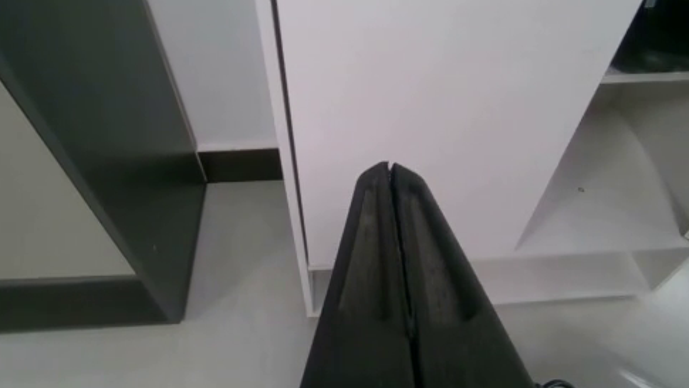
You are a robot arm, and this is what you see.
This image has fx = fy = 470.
(1) How far away does the surface at (672, 289) sit from the point where this was shot in millimeters? Just the number.
Solution: 663
(2) Which sits closer to the camera, the surface at (479, 171) or the surface at (556, 269), in this frame?
Solution: surface at (479, 171)
(3) Is the surface at (576, 37) more than 200mm from where the picture was taken? (Y/N)
Solution: Y
(4) I want to know how far the surface at (129, 218) is from the camera. Answer in millimeters. Just the number.
Solution: 499
